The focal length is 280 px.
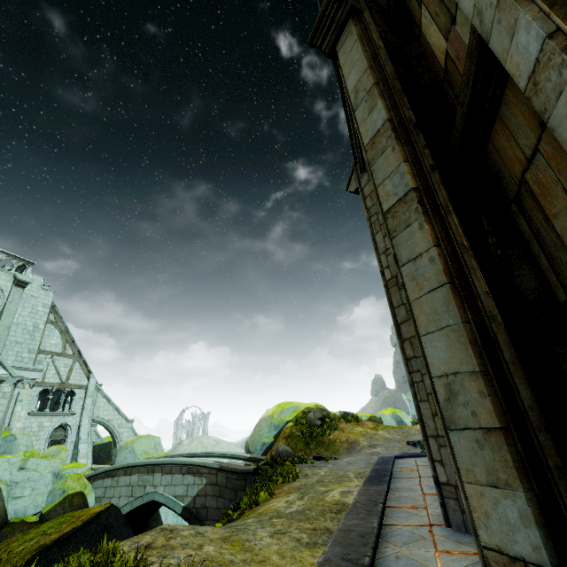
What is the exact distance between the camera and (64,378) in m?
23.3

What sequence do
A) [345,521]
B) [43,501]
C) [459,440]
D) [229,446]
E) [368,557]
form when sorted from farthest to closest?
[229,446]
[43,501]
[345,521]
[368,557]
[459,440]

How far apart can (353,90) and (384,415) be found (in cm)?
2826

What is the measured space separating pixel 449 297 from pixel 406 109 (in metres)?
2.60

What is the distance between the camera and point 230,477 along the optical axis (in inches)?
553

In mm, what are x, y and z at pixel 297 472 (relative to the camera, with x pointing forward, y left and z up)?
(11188, -542, -7464)

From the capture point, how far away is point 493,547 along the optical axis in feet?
6.92

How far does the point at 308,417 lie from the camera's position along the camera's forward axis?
62.8ft

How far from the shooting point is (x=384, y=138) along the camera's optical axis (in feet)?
12.3

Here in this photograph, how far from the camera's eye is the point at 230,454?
17438 mm

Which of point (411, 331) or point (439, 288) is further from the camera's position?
point (411, 331)

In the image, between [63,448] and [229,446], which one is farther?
[229,446]

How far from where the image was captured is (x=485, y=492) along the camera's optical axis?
2.20 m

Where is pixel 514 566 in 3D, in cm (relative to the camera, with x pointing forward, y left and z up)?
(199, -162, -198)

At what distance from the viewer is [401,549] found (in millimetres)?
4375

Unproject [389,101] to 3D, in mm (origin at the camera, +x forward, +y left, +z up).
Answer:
(3900, -1457, 2505)

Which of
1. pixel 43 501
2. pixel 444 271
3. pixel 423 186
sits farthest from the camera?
pixel 43 501

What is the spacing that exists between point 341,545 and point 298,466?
30.7 ft

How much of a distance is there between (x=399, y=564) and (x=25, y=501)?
20770mm

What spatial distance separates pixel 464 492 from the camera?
251 cm

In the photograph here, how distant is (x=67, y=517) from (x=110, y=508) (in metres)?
1.21

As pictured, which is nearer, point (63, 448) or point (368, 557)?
point (368, 557)

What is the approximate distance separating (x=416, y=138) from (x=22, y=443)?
961 inches
